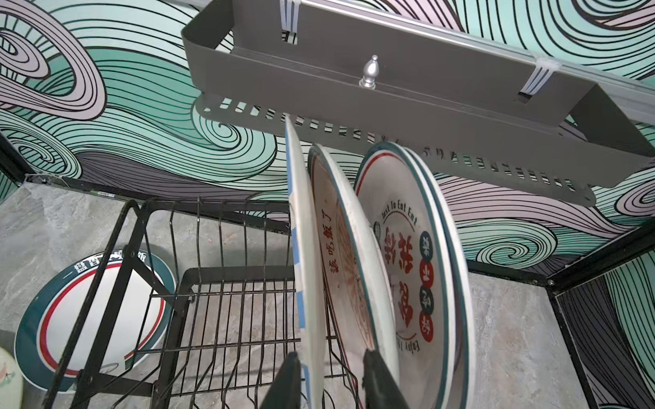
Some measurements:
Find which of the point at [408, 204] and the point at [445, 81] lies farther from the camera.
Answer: The point at [445, 81]
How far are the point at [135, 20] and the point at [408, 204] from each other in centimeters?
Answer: 38.6 cm
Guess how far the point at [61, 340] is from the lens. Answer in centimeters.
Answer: 39.4 cm
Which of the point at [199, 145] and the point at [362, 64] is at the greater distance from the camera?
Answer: The point at [199, 145]
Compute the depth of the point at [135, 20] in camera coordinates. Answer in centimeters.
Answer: 33.3 cm
